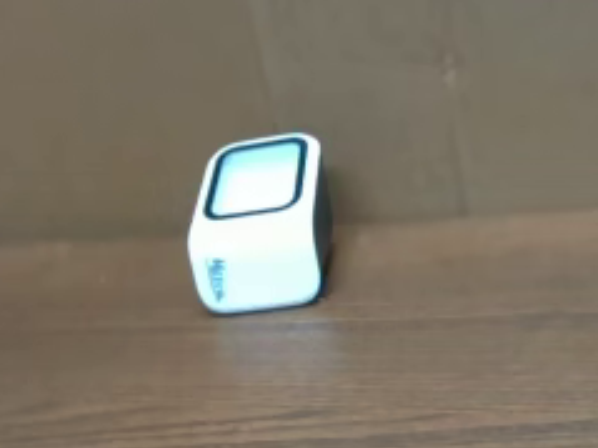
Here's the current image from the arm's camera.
The estimated depth of the spot at pixel 486,93 from the camera is 59.4 cm.
Measured from the camera, the spot at pixel 556,259 is 53.4 cm away.
The estimated depth of the spot at pixel 564,236 from the camera is 56.3 cm.
The spot at pixel 13,66 appears at a camera distance of 75.3 cm.
From the lens, the spot at pixel 158,191 is about 75.1 cm away.
The camera's distance to the spot at pixel 394,414 comes out to 42.0 cm.
